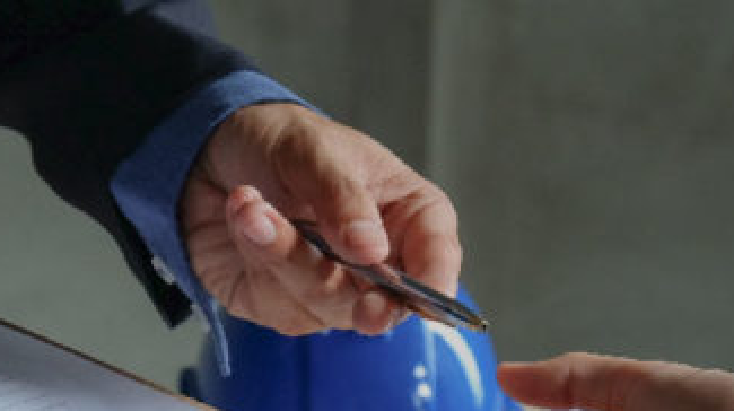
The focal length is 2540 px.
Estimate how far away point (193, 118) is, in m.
1.111
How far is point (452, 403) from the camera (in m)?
1.247
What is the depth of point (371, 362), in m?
1.244
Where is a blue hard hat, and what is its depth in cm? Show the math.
Position in the image: (362, 385)
Opposite edges: (186, 375), (520, 407)
Size in pixels = sqrt((520 - 186)**2 + (407 - 375)**2) = 336 px
Physical size ~ 16.6 cm
Distance from the camera = focal length * physical size / size in pixels = 2540 * 16.6 / 336 = 125.5 cm
